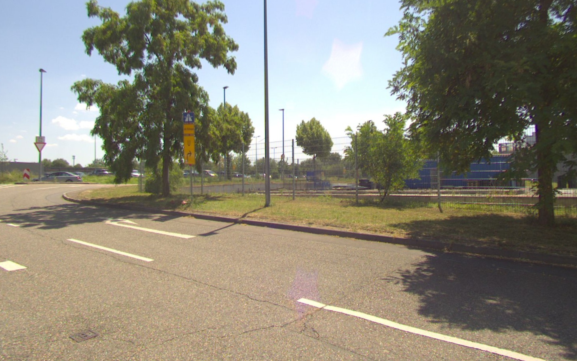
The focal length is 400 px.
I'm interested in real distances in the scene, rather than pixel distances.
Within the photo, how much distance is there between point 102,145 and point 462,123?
14460 millimetres

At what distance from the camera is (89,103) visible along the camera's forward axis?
15.9 m

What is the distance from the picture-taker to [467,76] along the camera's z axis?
6.18 metres

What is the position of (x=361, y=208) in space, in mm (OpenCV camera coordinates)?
(2245, 823, 12437)

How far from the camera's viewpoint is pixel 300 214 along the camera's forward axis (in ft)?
36.5

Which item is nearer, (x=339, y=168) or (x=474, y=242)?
(x=474, y=242)

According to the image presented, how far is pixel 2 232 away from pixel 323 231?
7.95 meters

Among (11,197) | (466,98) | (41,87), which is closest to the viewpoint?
(466,98)

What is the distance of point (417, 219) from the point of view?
9.88 metres

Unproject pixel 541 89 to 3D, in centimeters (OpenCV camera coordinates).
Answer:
(338, -118, 534)

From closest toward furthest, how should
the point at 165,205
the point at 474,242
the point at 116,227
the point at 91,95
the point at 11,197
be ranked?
1. the point at 474,242
2. the point at 116,227
3. the point at 165,205
4. the point at 91,95
5. the point at 11,197

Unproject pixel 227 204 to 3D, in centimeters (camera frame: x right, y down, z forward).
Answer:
(-225, 84, 1450)

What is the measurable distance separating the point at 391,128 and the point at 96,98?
37.8ft

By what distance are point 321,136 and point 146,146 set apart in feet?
116

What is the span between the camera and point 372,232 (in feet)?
27.7

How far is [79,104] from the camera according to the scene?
15.6m

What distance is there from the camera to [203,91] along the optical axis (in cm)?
1835

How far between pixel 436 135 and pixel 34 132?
97.9ft

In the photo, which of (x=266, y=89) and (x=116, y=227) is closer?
(x=116, y=227)

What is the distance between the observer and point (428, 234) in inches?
318

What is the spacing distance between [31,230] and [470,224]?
10.8 m

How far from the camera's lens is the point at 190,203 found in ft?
48.6

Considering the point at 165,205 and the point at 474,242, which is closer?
the point at 474,242
